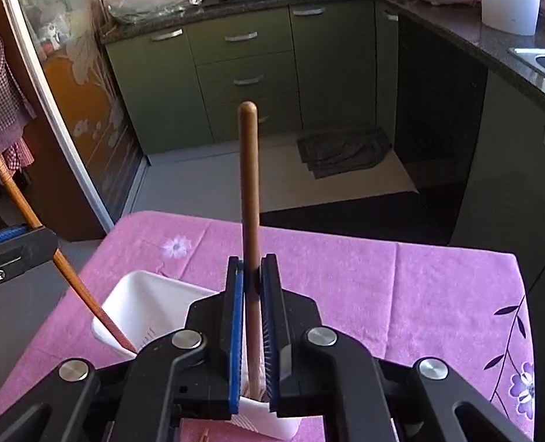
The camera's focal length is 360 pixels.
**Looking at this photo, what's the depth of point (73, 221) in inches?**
56.6

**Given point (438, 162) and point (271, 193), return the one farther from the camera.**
point (271, 193)

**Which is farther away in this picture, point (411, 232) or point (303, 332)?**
point (411, 232)

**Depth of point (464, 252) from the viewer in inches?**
16.3

